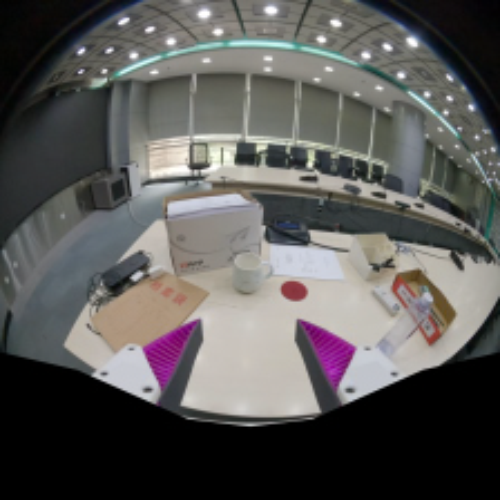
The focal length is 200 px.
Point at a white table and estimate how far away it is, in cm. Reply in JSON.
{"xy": [246, 358], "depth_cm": 41.7}
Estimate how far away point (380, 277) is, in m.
0.680
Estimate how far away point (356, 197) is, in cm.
179.6
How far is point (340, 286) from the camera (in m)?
0.644
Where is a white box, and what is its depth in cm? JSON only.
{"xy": [213, 226], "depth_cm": 59.1}
